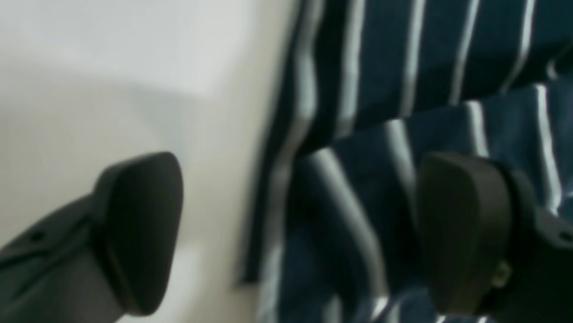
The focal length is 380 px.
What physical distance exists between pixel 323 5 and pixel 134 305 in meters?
0.10

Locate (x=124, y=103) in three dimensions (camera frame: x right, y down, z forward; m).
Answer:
(-0.047, -0.016, 0.116)

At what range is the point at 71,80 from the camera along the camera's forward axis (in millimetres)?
111

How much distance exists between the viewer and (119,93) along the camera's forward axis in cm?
11.5

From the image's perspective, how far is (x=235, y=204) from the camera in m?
0.13

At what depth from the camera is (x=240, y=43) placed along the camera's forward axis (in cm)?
12.4

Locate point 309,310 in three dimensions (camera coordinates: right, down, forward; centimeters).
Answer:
(0.8, 5.5, 13.5)

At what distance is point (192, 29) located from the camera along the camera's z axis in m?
0.12

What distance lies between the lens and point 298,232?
0.13 m

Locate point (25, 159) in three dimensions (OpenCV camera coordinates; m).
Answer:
(-0.072, 0.000, 0.109)

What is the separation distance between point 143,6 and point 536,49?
14.0cm

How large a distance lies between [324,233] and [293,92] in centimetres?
4.9

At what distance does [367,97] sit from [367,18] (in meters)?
0.03

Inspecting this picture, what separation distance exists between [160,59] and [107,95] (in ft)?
0.06

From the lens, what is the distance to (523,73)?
0.14 meters

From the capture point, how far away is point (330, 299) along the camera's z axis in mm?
137

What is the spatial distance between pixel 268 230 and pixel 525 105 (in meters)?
0.10

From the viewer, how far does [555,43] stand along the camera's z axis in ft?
0.49
